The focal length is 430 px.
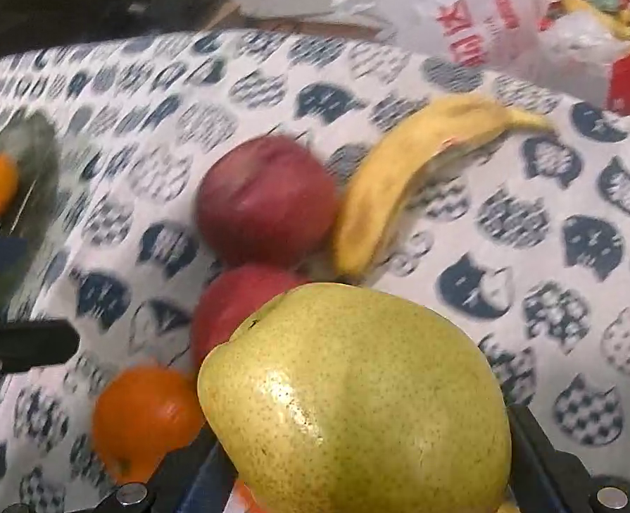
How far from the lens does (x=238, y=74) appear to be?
31.0 centimetres

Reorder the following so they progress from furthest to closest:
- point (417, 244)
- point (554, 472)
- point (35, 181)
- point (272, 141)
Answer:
point (35, 181), point (417, 244), point (272, 141), point (554, 472)

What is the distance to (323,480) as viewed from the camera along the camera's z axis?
7.8cm

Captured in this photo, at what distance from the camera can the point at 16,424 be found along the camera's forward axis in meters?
0.214

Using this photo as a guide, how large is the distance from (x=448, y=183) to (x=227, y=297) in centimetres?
14.6

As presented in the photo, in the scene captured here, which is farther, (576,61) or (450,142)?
(576,61)

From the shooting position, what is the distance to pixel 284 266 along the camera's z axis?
0.210m

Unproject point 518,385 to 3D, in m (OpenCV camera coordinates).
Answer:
(0.102, 0.064, 0.194)

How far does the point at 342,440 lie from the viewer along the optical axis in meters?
0.078

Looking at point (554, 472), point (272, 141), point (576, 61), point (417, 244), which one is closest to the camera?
point (554, 472)

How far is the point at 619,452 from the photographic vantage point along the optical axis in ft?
0.534

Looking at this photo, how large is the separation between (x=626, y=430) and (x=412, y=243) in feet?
0.517

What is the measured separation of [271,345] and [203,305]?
0.105m

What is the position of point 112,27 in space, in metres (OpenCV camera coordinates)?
(-0.474, -0.527, 0.819)

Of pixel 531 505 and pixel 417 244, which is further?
pixel 417 244

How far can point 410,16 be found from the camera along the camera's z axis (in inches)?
23.32

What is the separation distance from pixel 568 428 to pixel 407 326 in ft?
0.499

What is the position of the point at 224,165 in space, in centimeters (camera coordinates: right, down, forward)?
(-4.6, -4.6, 21.3)

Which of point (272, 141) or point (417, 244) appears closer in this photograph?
point (272, 141)

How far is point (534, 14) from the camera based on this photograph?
563 mm

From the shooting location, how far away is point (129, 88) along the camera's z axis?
0.357 m

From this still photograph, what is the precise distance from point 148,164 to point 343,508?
0.263 m

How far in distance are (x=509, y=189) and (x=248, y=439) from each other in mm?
210
